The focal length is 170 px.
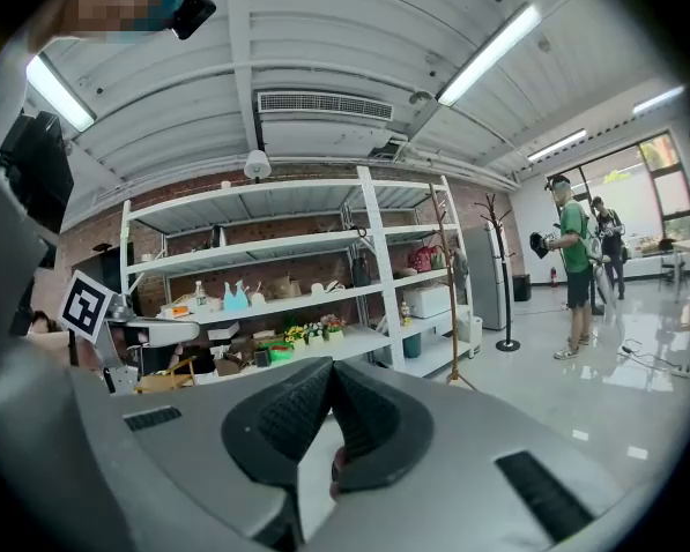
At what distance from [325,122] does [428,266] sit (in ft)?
5.474

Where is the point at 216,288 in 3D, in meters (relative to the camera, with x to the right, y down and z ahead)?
(-1.272, 0.121, 1.490)

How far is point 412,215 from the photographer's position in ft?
7.207

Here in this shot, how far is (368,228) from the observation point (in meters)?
1.954

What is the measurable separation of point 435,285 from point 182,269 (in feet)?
7.668

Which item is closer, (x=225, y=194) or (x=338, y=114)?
(x=225, y=194)

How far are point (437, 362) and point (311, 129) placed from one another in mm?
2510

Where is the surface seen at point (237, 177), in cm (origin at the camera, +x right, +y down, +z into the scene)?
(-118.0, -110.4, 159.0)

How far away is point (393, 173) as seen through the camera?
2202 mm

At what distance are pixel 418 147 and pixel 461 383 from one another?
3.082 m

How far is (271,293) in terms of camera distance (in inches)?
65.05

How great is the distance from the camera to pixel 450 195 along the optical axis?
1.600m

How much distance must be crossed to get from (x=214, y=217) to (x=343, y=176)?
59.45 inches

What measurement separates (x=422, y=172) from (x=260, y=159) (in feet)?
7.791

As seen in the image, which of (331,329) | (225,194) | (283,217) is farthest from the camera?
(283,217)

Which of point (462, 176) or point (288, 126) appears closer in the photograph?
point (288, 126)

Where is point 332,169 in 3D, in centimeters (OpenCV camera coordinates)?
(-14.4, -129.8, 192.5)

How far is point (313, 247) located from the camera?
1487mm

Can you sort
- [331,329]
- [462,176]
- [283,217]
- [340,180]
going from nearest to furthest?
[340,180], [331,329], [283,217], [462,176]

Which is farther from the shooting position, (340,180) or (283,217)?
(283,217)

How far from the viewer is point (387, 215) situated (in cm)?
208.0

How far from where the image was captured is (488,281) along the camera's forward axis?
6.746 feet

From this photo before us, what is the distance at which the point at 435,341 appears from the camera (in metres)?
1.890
